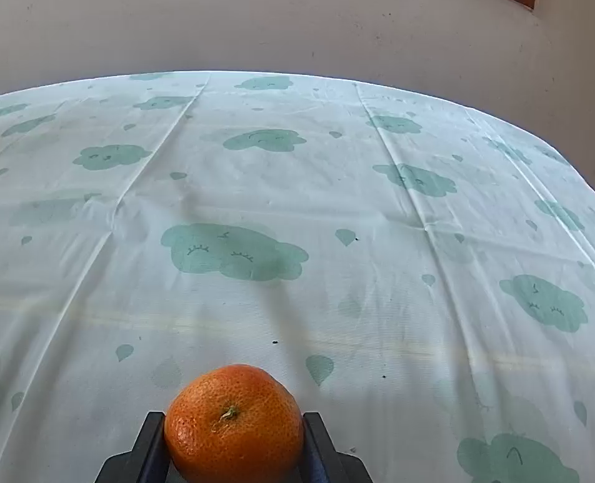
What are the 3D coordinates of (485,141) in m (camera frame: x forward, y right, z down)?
(0.400, 0.219, -0.124)

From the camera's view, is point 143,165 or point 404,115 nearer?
point 143,165

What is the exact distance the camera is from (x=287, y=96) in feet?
1.33

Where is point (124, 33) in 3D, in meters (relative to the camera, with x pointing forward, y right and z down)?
(0.621, -0.307, -0.427)

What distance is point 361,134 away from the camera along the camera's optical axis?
0.34 metres

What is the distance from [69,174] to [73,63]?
588 mm

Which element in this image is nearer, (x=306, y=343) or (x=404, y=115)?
(x=306, y=343)

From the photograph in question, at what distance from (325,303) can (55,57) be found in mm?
803

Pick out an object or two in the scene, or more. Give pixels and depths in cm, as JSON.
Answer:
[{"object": "orange tangerine", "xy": [234, 429], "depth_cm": 8.8}]

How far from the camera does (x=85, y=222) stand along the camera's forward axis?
0.20m

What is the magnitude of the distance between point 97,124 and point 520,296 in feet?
1.22

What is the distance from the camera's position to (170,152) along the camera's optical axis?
0.28 m

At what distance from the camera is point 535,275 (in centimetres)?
21.4

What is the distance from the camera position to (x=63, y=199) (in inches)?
8.58

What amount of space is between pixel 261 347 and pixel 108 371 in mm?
61

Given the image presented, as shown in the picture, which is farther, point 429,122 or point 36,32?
point 36,32

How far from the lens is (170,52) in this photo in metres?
0.65

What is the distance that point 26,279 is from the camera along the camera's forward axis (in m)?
0.16
